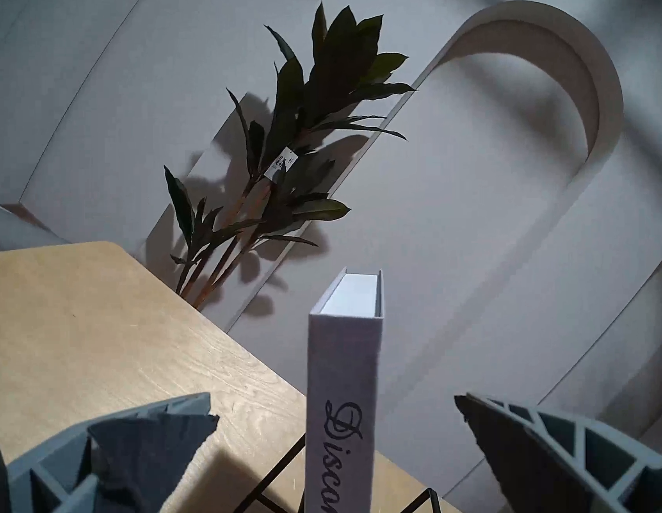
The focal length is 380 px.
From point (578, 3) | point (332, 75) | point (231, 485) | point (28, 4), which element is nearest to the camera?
point (231, 485)

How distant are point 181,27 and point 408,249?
1.427 metres

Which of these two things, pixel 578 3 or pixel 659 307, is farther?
pixel 659 307

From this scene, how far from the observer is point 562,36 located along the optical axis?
151.0 centimetres

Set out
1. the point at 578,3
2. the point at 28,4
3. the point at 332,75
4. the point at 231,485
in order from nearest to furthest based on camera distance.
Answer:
the point at 231,485 → the point at 332,75 → the point at 578,3 → the point at 28,4

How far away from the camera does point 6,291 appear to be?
347 millimetres

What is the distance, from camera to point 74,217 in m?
1.790

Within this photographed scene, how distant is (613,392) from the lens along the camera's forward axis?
5.525ft

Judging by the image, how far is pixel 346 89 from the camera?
123.2 centimetres

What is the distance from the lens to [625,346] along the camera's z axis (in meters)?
1.660

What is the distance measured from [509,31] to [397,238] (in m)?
1.033

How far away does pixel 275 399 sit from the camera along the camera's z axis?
1.679ft

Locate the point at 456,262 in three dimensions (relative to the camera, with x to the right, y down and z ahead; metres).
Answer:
(0.566, 0.023, 1.686)

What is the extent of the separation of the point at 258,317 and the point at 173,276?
0.426 meters

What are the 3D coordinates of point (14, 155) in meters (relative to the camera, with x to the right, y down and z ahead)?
(-1.470, -0.488, 1.606)

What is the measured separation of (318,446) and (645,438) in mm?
2396

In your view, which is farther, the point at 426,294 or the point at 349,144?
the point at 426,294

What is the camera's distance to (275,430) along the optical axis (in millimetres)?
451

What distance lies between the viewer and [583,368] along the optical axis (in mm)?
1688

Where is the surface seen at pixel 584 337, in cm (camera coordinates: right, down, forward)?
(108.8, 33.7, 148.9)

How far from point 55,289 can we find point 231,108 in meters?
1.449

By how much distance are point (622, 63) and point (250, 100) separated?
1.518m

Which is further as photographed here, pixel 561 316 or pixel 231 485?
pixel 561 316
